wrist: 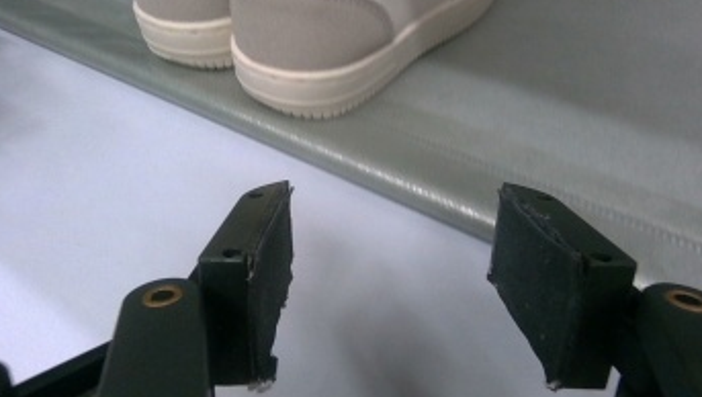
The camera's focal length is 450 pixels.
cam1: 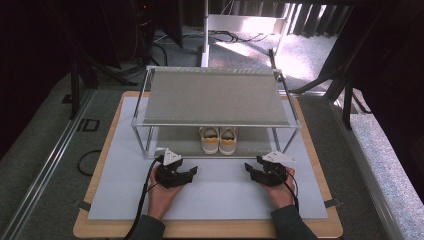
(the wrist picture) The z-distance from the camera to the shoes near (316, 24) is 5.8 inches.
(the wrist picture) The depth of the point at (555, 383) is 3.0 inches.
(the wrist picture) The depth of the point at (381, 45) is 6.5 inches.
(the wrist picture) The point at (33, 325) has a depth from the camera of 5.2 inches.
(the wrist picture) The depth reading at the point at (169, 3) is 6.9 inches.
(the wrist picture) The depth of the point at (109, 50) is 8.2 inches.
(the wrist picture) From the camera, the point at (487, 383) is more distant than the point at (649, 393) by 2.1 inches.
